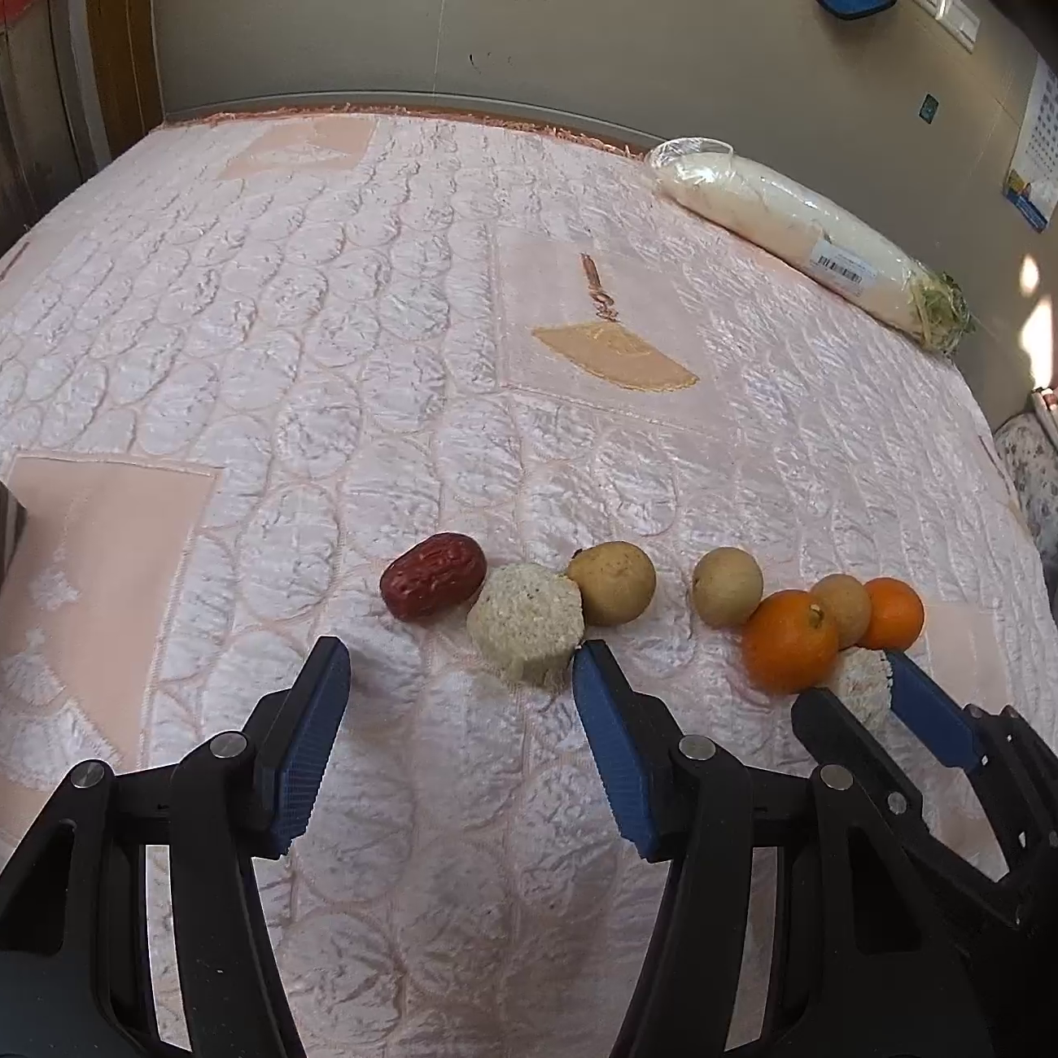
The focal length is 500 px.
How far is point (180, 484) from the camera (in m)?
0.145
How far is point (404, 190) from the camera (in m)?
0.254
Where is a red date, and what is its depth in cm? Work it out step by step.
Position in the image: (445, 567)
Opposite edges: (384, 600), (482, 551)
Size in the image = √((482 - 384)² + (600 - 551)²) = 110 px
Physical size ≈ 2.8 cm
Depth = focal length · physical size / size in the image = 500 · 2.8 / 110 = 12.7 cm
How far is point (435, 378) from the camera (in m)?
0.178
